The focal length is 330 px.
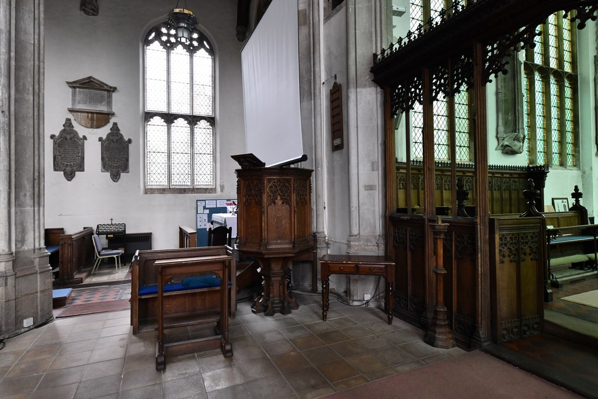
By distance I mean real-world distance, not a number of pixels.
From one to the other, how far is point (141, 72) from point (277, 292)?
298 inches

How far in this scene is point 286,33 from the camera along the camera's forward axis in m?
4.73

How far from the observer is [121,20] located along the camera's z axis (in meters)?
8.41

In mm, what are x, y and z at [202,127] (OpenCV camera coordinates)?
(-2762, -2065, 9375)

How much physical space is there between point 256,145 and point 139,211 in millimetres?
4288

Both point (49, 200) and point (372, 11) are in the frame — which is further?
point (49, 200)

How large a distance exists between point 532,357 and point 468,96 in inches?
245

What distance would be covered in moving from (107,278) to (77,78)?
202 inches

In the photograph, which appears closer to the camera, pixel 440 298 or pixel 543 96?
pixel 440 298

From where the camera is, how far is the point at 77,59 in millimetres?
7977

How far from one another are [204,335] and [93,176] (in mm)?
6526

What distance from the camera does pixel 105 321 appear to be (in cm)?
375

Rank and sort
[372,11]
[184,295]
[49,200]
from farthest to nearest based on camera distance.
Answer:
[49,200] → [372,11] → [184,295]

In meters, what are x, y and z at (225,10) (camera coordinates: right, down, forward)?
(-2.13, -5.48, 9.48)

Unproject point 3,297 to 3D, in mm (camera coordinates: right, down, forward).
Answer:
(-3013, 1002, 3328)

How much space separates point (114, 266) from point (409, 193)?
6.79 meters

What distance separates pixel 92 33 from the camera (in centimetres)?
810

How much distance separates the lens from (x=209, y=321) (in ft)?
9.41

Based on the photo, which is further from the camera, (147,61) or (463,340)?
(147,61)

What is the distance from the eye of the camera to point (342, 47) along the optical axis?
456cm

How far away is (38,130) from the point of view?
12.4 feet

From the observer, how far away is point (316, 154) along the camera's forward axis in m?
4.95

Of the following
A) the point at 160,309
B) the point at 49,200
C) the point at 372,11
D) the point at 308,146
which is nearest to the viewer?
the point at 160,309
